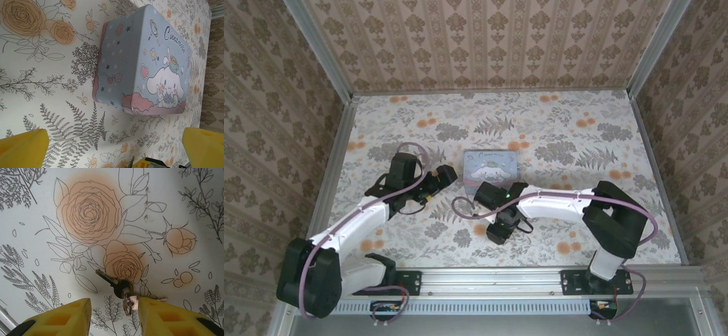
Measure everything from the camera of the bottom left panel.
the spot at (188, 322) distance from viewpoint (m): 0.060
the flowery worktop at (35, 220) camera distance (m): 0.089
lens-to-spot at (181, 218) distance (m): 0.079
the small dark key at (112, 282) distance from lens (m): 0.097
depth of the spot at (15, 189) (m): 0.084
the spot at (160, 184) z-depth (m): 0.075
